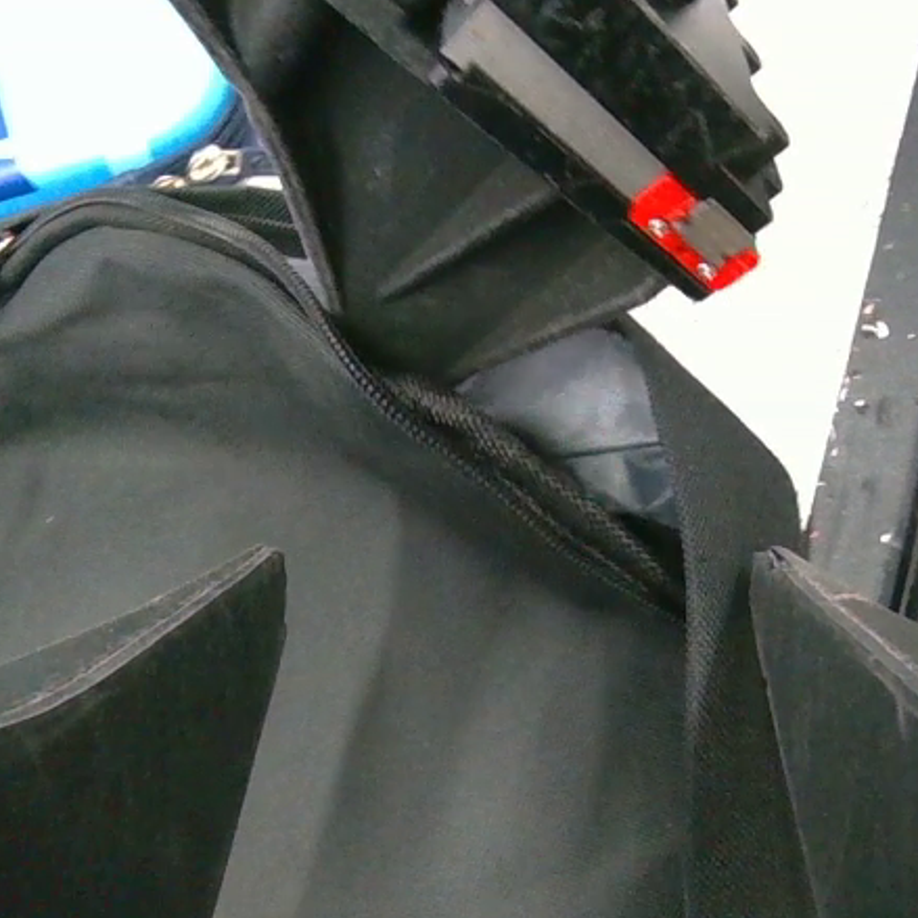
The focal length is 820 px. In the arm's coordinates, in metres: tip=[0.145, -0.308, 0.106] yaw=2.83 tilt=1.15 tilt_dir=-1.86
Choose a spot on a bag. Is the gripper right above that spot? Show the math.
Bag: pixel (517, 753)
Going straight down, the gripper lands at: (540, 599)
Offset right in the image ≈ -0.006 m
Offset up in the image ≈ -0.036 m
Image right, in the arm's axes = (cos(yaw), sin(yaw)) = (cos(2.83), sin(2.83)) = (-0.952, 0.307)
Image up, in the arm's axes = (-sin(yaw), cos(yaw)) = (-0.307, -0.952)
Move = offset right × image right + offset up × image up = -0.006 × (-0.952, 0.307) + (-0.036) × (-0.307, -0.952) = (0.017, 0.032) m
New position = tip + move = (0.145, -0.308) + (0.017, 0.032) = (0.162, -0.276) m
Length of the move = √(0.017² + 0.032²) = 0.036 m
Lined up (within 0.02 m)? 0.036 ≥ 0.02, so no
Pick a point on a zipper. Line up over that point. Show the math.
Zipper: pixel (136, 210)
Going straight down, the gripper lands at: (540, 599)
Offset right in the image ≈ -0.092 m
Offset up in the image ≈ 0.088 m
Image right, in the arm's axes = (cos(yaw), sin(yaw)) = (cos(2.83), sin(2.83)) = (-0.952, 0.307)
Image up, in the arm's axes = (-sin(yaw), cos(yaw)) = (-0.307, -0.952)
Move = offset right × image right + offset up × image up = -0.092 × (-0.952, 0.307) + 0.088 × (-0.307, -0.952) = (0.061, -0.112) m
New position = tip + move = (0.145, -0.308) + (0.061, -0.112) = (0.206, -0.420) m
Length of the move = √(0.061² + (-0.112)²) = 0.128 m
Lined up before moving (within 0.02 m)? 0.128 ≥ 0.02, so no
